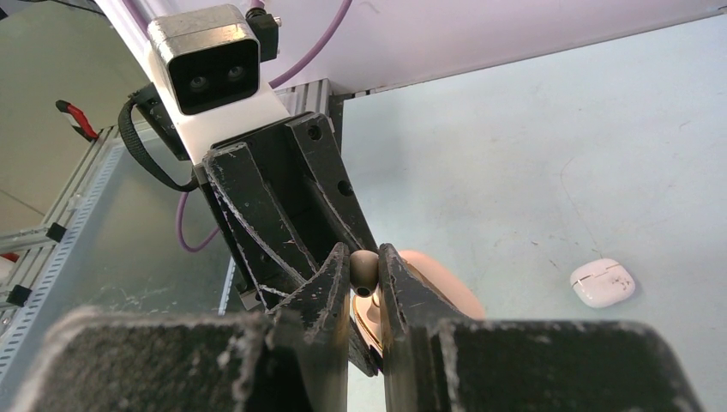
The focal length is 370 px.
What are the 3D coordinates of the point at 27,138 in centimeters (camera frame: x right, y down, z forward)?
(-99.4, -19.9, 107.1)

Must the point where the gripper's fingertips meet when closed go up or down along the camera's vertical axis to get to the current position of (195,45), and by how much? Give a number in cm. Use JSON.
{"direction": "up", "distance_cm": 8.6}

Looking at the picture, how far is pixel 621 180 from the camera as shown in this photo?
0.450m

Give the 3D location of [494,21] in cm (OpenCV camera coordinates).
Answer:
(22.5, -32.7, 64.7)

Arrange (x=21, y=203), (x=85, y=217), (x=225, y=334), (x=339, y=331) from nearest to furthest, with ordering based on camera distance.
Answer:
(x=225, y=334) < (x=339, y=331) < (x=85, y=217) < (x=21, y=203)

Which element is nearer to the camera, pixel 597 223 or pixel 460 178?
pixel 597 223

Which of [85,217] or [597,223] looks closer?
[597,223]

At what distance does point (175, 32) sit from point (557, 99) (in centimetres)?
55.3

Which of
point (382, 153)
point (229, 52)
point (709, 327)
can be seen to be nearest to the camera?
point (229, 52)

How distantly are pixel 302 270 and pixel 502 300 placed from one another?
305 millimetres

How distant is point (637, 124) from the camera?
1.614 ft

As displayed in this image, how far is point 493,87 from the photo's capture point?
608mm

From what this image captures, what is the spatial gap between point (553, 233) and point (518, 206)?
0.180ft

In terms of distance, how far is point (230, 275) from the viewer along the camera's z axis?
0.521 meters

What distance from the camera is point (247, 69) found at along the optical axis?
179 millimetres

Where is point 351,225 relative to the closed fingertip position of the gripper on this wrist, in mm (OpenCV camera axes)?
(-7, -8, 37)

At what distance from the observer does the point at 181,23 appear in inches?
6.24

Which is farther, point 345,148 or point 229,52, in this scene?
point 345,148

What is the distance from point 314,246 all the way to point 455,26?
59.1cm

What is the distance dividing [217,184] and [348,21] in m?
0.577

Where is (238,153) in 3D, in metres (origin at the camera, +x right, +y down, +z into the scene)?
(-0.060, -0.025, 0.173)

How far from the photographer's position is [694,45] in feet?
1.788

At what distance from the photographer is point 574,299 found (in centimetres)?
38.7

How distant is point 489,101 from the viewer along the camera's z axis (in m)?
0.592

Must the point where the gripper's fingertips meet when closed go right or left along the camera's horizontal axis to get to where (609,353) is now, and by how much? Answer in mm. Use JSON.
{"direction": "right", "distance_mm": 22}

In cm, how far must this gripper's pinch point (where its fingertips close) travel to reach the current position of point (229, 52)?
10.7

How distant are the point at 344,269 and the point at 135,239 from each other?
0.641m
